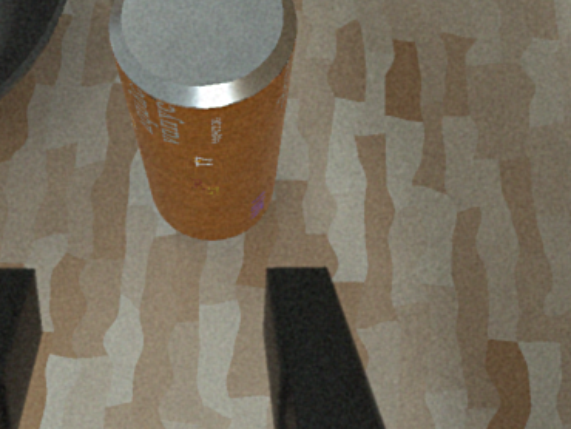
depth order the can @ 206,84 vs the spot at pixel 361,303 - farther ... The spot at pixel 361,303.
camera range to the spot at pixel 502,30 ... 373 millimetres.
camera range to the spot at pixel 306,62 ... 361 millimetres.
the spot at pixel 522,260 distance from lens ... 338 millimetres.
